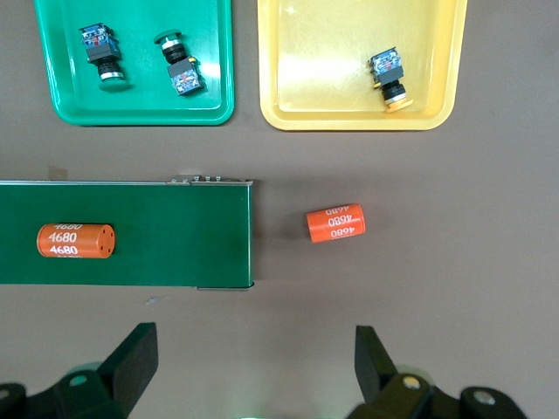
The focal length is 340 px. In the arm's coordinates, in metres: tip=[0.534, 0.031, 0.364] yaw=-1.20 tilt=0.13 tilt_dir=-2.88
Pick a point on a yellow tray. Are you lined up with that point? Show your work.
Yellow tray: at (317, 44)
Where the gripper would land: (275, 192)
Error right in the picture ≈ 0.061 m
Error up in the picture ≈ 0.209 m
Picture right, in the arm's axes = (cos(yaw), sin(yaw)) = (cos(-1.20), sin(-1.20)) = (0.362, -0.932)
Picture up, in the arm's axes = (-sin(yaw), cos(yaw)) = (0.932, 0.362)
Move = error right × picture right + error up × picture up = 0.061 × (0.362, -0.932) + 0.209 × (0.932, 0.362) = (0.217, 0.019) m
Goal = tip + move = (0.534, 0.031) + (0.217, 0.019) = (0.751, 0.050) m
Distance to move = √(0.217² + 0.019²) = 0.218 m
Lined up (within 0.02 m)? 0.218 ≥ 0.02, so no
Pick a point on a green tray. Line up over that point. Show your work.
Green tray: at (150, 102)
Where the gripper would land: (275, 192)
Error right in the picture ≈ -0.179 m
Error up in the picture ≈ 0.135 m
Picture right, in the arm's axes = (cos(yaw), sin(yaw)) = (cos(-1.20), sin(-1.20)) = (0.362, -0.932)
Picture up, in the arm's axes = (-sin(yaw), cos(yaw)) = (0.932, 0.362)
Move = error right × picture right + error up × picture up = -0.179 × (0.362, -0.932) + 0.135 × (0.932, 0.362) = (0.061, 0.216) m
Goal = tip + move = (0.534, 0.031) + (0.061, 0.216) = (0.595, 0.247) m
Distance to move = √(0.061² + 0.216²) = 0.224 m
Lined up before the move (within 0.02 m)? 0.224 ≥ 0.02, so no
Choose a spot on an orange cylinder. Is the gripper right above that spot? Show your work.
Orange cylinder: at (58, 240)
Where the gripper would land: (275, 192)
Error right in the picture ≈ -0.286 m
Error up in the picture ≈ -0.045 m
Picture right, in the arm's axes = (cos(yaw), sin(yaw)) = (cos(-1.20), sin(-1.20)) = (0.362, -0.932)
Picture up, in the arm's axes = (-sin(yaw), cos(yaw)) = (0.932, 0.362)
Move = error right × picture right + error up × picture up = -0.286 × (0.362, -0.932) + (-0.045) × (0.932, 0.362) = (-0.145, 0.250) m
Goal = tip + move = (0.534, 0.031) + (-0.145, 0.250) = (0.389, 0.281) m
Distance to move = √((-0.145)² + 0.250²) = 0.289 m
Lined up (within 0.02 m)? 0.289 ≥ 0.02, so no
